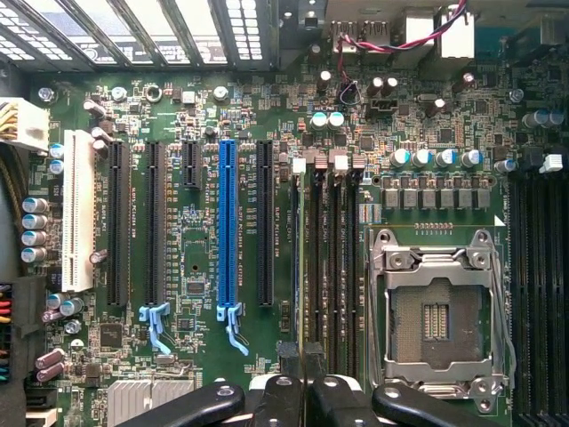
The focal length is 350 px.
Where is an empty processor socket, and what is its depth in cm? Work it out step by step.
Pixel: (436, 312)
Opposite edges: (431, 246), (443, 383)
Apparent span = sqrt((443 - 431)^2 + (383 - 246)^2) = 138 px
Real span: about 7.6 cm
Distance from the camera = focal length * real span / apparent span = 350 * 7.6 / 138 = 19.3 cm
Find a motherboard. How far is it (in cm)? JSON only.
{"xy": [181, 351], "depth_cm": 19.6}
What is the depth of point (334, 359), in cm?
19.4
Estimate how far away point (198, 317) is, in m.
0.196
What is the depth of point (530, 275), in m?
0.197
